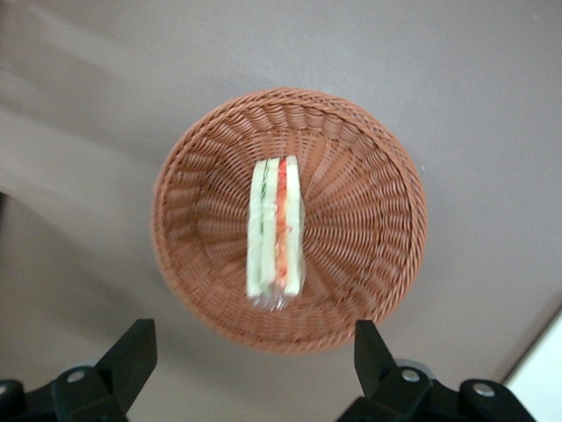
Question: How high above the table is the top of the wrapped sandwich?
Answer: 5.1 in.

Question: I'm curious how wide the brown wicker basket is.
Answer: 11.4 in.

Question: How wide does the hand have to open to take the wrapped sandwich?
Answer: 2.0 in.

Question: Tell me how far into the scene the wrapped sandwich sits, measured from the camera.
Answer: 12.0 in.

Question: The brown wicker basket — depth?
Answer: 15.7 in.

